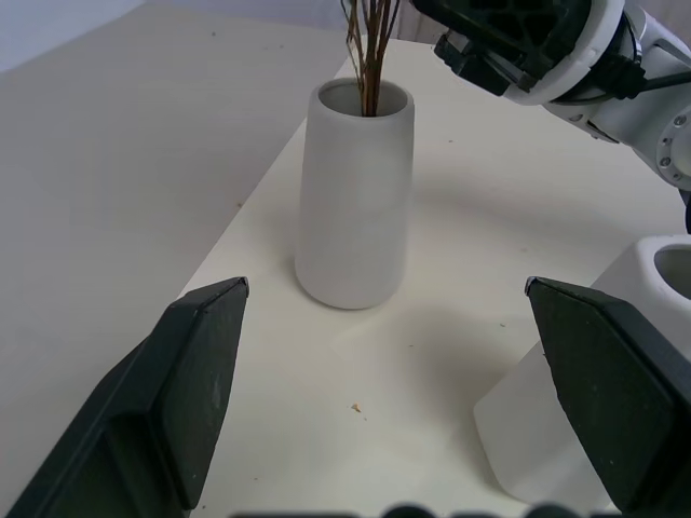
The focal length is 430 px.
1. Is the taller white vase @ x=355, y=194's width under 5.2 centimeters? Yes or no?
no
